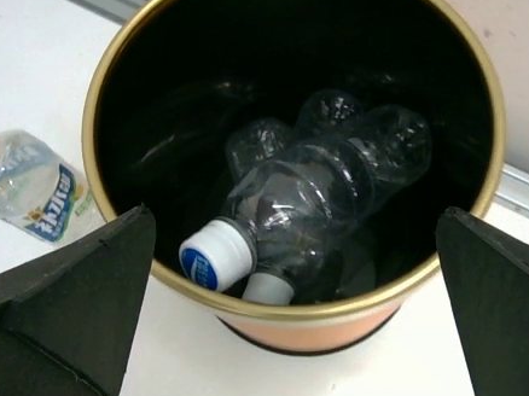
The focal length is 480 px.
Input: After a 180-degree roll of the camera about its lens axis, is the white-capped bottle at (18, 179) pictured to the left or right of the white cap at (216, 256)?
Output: Right
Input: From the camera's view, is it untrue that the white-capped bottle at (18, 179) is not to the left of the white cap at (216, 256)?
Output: Yes
